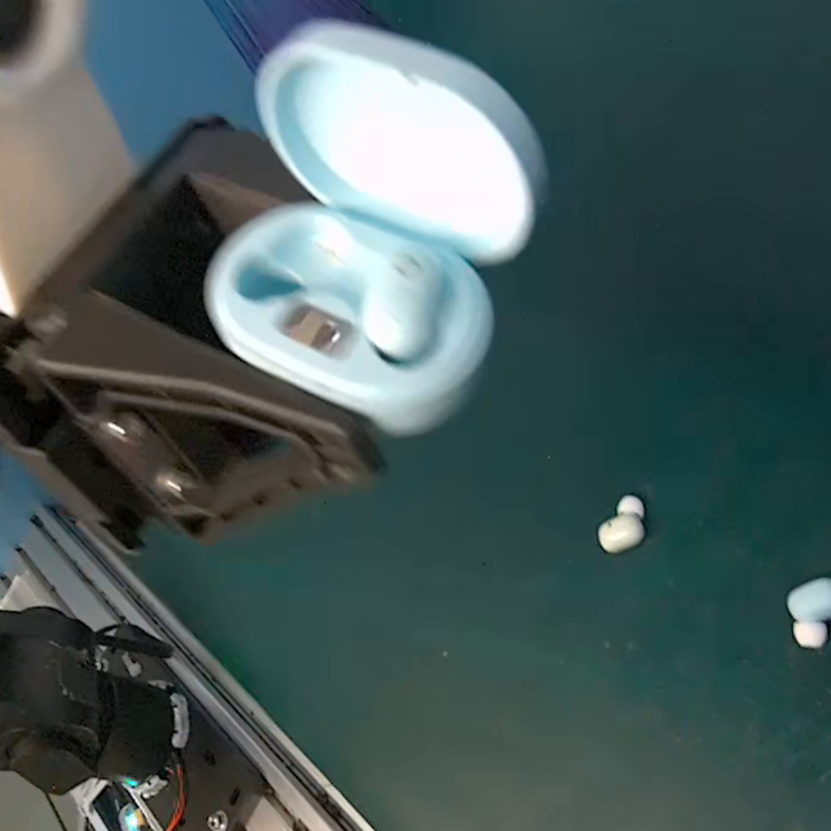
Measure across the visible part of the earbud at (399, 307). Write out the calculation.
True size ~ 1.9 cm
Edges: (391, 361), (409, 253)
Apparent size = sqrt((409 - 391)**2 + (361 - 253)**2) = 109 px
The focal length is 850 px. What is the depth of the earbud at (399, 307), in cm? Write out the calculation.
Distance from the camera = focal length * true size / apparent size = 850 * 1.9 / 109 = 14.8 cm
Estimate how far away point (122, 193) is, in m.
0.200
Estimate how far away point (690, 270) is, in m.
0.461
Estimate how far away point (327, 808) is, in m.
0.495
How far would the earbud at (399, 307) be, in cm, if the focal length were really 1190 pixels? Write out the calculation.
Distance from the camera = focal length * true size / apparent size = 1190 * 1.9 / 109 = 20.7 cm
